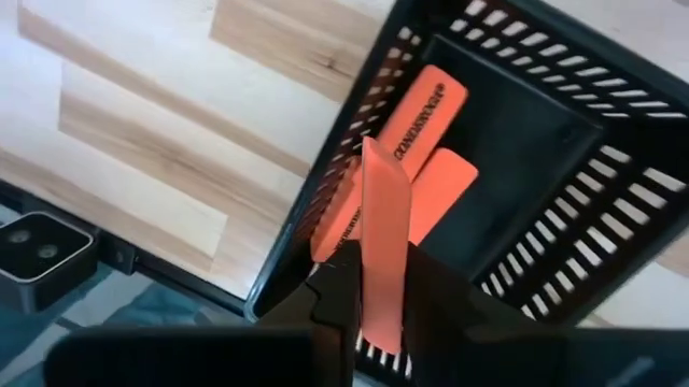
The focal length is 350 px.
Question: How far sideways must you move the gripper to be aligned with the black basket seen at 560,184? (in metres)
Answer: 0.09 metres right

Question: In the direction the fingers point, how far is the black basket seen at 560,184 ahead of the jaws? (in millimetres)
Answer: 51 millimetres

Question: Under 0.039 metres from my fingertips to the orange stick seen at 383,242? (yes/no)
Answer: yes

